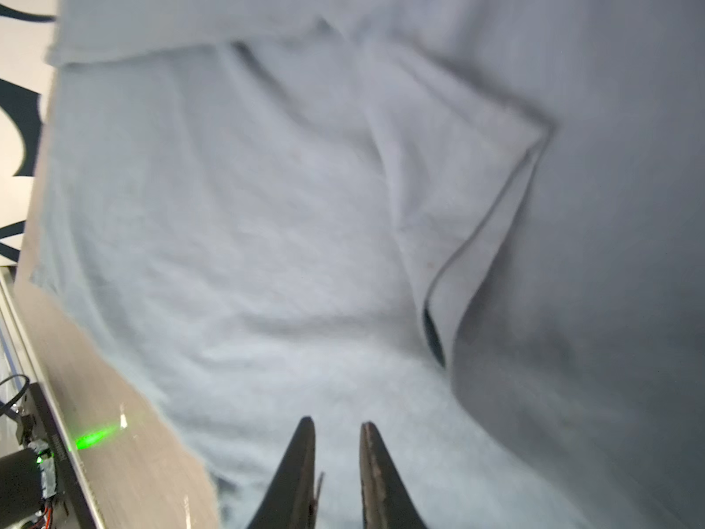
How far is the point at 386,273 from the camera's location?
0.14 meters

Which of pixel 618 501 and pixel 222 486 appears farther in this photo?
pixel 222 486

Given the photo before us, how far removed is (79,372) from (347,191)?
352 millimetres

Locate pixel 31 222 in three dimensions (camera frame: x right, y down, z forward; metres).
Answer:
(-0.428, -0.052, 0.375)

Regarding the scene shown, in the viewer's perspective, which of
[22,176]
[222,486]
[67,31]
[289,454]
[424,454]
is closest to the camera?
[289,454]

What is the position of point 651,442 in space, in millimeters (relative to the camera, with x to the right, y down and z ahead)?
(94, 52, 97)

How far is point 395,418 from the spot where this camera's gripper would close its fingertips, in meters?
0.05

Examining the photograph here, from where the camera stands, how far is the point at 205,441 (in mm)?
197

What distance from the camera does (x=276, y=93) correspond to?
164 mm

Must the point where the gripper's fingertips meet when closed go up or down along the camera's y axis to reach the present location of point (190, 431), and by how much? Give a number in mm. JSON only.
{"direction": "down", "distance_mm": 61}

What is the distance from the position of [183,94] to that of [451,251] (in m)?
0.21

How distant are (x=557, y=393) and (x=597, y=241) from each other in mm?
51

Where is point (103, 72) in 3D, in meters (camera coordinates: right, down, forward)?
(-0.228, -0.165, 0.263)

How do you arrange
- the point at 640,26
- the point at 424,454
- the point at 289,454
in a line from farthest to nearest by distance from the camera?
the point at 424,454 > the point at 640,26 > the point at 289,454

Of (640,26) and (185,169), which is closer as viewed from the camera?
(640,26)

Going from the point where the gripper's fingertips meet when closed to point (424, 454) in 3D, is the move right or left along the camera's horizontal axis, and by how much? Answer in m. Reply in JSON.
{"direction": "right", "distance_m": 0.036}

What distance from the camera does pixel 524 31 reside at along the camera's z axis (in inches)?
4.38

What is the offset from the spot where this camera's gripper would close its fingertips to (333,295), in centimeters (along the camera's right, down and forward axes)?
(-0.5, -3.7, 5.4)

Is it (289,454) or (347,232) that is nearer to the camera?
(289,454)

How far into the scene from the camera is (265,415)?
0.557 ft

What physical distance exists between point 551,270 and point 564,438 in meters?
0.06

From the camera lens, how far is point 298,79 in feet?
0.52

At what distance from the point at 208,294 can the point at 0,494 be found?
326 mm

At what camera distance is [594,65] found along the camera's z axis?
10.3 cm

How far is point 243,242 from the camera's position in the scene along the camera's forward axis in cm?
17.6

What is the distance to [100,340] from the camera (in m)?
0.27
